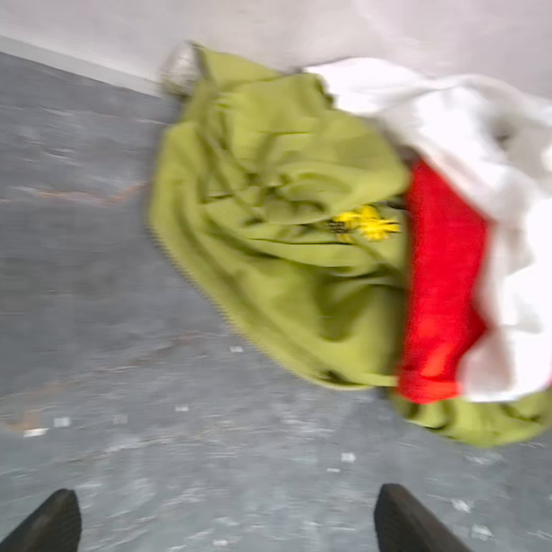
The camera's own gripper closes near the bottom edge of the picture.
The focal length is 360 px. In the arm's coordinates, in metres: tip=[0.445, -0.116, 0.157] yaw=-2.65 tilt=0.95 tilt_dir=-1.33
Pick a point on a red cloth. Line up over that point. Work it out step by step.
Red cloth: at (451, 230)
Where the gripper would land: (145, 503)
Gap right in the image ≈ 0.161 m
Gap up in the image ≈ 0.144 m
Image right, in the arm's axes = (cos(yaw), sin(yaw)) = (cos(-2.65), sin(-2.65)) = (-0.882, -0.472)
Image up, in the arm's axes = (-sin(yaw), cos(yaw)) = (0.472, -0.882)
Move = gap right × image right + gap up × image up = 0.161 × (-0.882, -0.472) + 0.144 × (0.472, -0.882) = (-0.074, -0.203) m
New position = tip + move = (0.445, -0.116) + (-0.074, -0.203) = (0.371, -0.319) m
Distance to move = √((-0.074)² + (-0.203)²) = 0.216 m
Lined up before moving (within 0.02 m)? 0.216 ≥ 0.02, so no
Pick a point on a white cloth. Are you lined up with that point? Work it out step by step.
White cloth: at (551, 167)
Where the gripper would land: (145, 503)
Gap right in the image ≈ 0.214 m
Gap up in the image ≈ 0.175 m
Image right, in the arm's axes = (cos(yaw), sin(yaw)) = (cos(-2.65), sin(-2.65)) = (-0.882, -0.472)
Image up, in the arm's axes = (-sin(yaw), cos(yaw)) = (0.472, -0.882)
Move = gap right × image right + gap up × image up = 0.214 × (-0.882, -0.472) + 0.175 × (0.472, -0.882) = (-0.106, -0.255) m
New position = tip + move = (0.445, -0.116) + (-0.106, -0.255) = (0.339, -0.371) m
Distance to move = √((-0.106)² + (-0.255)²) = 0.276 m
Lined up (within 0.02 m)? 0.276 ≥ 0.02, so no
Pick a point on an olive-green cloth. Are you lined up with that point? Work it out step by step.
Olive-green cloth: at (267, 162)
Where the gripper would land: (145, 503)
Gap right in the image ≈ 0.056 m
Gap up in the image ≈ 0.200 m
Image right, in the arm's axes = (cos(yaw), sin(yaw)) = (cos(-2.65), sin(-2.65)) = (-0.882, -0.472)
Image up, in the arm's axes = (-sin(yaw), cos(yaw)) = (0.472, -0.882)
Move = gap right × image right + gap up × image up = 0.056 × (-0.882, -0.472) + 0.200 × (0.472, -0.882) = (0.045, -0.203) m
New position = tip + move = (0.445, -0.116) + (0.045, -0.203) = (0.490, -0.319) m
Distance to move = √(0.045² + (-0.203)²) = 0.208 m
Lined up (within 0.02 m)? 0.208 ≥ 0.02, so no
